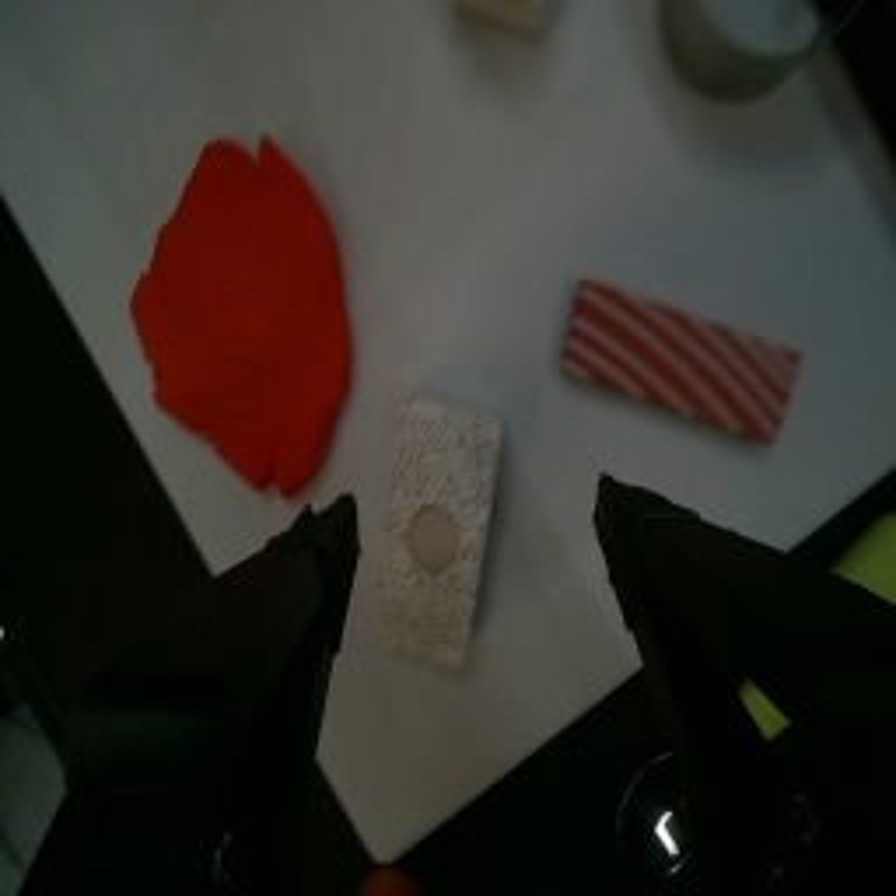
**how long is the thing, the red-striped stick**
Taking its longest dimension, the red-striped stick measures about 0.076 meters.

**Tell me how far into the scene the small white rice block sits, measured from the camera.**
The small white rice block appears at a camera distance of 0.198 meters.

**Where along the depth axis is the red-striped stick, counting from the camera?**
Relative to the camera, the red-striped stick sits at a depth of 0.186 meters.

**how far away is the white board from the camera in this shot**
The camera sees the white board at a depth of 0.200 meters.

